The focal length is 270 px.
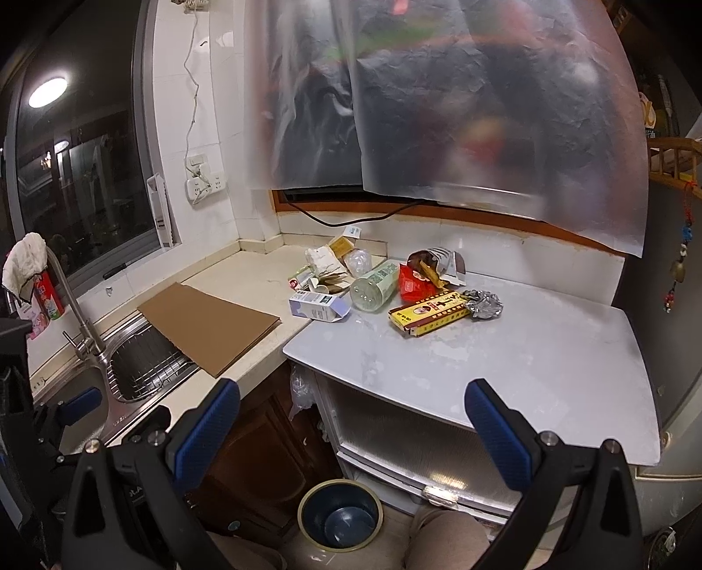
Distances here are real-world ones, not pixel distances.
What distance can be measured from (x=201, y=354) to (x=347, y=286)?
1.064 feet

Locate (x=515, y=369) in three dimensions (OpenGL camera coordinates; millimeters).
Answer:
(236, -99, -329)

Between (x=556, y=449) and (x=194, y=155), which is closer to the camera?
(x=556, y=449)

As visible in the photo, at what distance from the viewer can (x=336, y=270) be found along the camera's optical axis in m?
0.61

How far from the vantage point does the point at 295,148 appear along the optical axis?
605 mm

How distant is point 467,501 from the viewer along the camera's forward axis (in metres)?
0.41

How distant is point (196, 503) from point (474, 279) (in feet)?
2.44

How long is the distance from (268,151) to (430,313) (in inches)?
24.18

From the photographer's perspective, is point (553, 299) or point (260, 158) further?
point (260, 158)

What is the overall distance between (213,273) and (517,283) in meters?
0.85

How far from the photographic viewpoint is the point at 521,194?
1.319 ft

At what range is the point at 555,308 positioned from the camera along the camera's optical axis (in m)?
0.43

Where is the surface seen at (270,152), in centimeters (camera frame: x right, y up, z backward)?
(-22.8, 41.5, -64.6)

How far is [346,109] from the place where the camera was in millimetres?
499

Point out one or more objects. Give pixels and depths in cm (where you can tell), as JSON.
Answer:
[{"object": "yellow box", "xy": [432, 314], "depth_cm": 42.4}, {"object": "dark blue bin", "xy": [340, 513], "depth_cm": 73.2}, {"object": "brown cardboard sheet", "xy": [209, 322], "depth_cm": 50.6}, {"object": "clear bottle", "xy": [373, 290]}, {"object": "white milk carton", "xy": [318, 306], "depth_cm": 47.2}, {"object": "red snack bag", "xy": [415, 283], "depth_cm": 50.9}]

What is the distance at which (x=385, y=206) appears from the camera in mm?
631

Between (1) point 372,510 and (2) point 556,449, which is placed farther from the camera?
(1) point 372,510

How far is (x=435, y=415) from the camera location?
0.29m
